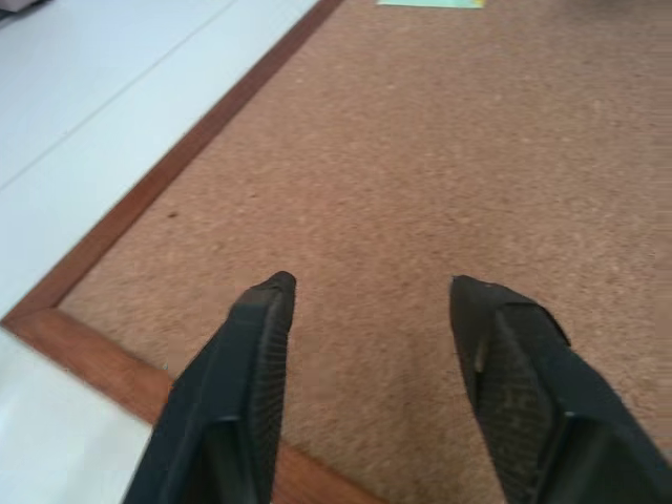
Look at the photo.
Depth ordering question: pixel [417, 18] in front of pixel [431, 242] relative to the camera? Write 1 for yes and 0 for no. 0
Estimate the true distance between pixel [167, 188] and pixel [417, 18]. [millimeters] About 208 mm, straight-line.
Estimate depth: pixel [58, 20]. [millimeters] 384 mm.
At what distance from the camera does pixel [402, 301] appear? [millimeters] Looks like 164 mm.
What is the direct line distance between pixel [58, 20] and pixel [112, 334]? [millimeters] Roughly 370 mm in a straight line.
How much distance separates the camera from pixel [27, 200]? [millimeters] Its depth is about 245 mm.
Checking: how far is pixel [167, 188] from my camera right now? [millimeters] About 222 mm from the camera.
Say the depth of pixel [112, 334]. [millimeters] 175 mm or so.
